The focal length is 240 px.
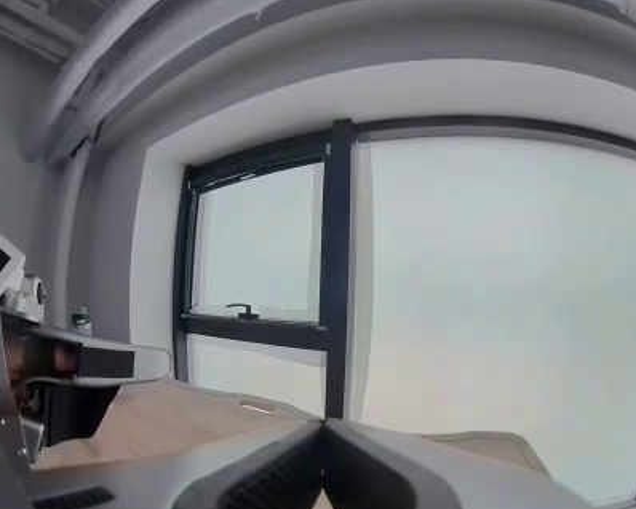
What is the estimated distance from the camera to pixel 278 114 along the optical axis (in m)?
0.973

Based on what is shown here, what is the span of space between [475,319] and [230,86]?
1348 millimetres

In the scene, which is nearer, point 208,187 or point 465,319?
point 465,319

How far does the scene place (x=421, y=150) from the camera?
3.126 feet

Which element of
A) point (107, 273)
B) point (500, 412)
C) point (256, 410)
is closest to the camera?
point (256, 410)

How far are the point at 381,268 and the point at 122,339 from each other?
50.11 inches

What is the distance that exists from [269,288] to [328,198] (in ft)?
1.576

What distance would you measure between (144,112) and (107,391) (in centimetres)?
162.2

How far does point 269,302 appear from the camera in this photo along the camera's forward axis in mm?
1089

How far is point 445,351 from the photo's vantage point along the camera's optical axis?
2.549ft

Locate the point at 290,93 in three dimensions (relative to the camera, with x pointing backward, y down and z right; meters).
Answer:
(-0.855, -0.610, -0.105)

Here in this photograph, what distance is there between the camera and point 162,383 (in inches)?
26.55

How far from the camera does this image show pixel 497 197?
807mm

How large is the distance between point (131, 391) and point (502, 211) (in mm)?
1440

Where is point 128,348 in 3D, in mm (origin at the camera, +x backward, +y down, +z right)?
(-129, 57, -127)

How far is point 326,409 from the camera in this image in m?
0.798

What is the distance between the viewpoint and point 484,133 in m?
0.851

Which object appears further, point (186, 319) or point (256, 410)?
point (186, 319)

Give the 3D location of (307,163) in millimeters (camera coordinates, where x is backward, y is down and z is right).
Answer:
(-1079, -409, -47)

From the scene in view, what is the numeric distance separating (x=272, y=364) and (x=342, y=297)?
47.7cm

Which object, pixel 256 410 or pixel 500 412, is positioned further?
pixel 500 412

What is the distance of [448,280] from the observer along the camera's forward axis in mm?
826

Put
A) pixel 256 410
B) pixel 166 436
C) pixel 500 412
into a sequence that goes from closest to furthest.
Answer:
pixel 166 436, pixel 256 410, pixel 500 412
